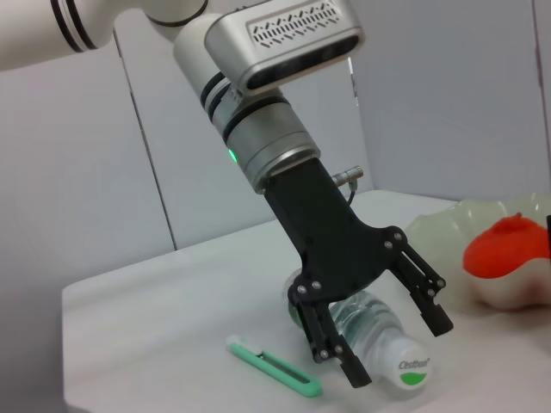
- which nearer the point at x=409, y=271 vs the orange fruit @ x=508, y=248: The point at x=409, y=271
- which nearer the point at x=44, y=178 vs the point at x=433, y=379: The point at x=433, y=379
- which nearer the point at x=332, y=268 vs the point at x=368, y=57: The point at x=332, y=268
- which nearer the point at x=26, y=320 vs the point at x=526, y=397: The point at x=526, y=397
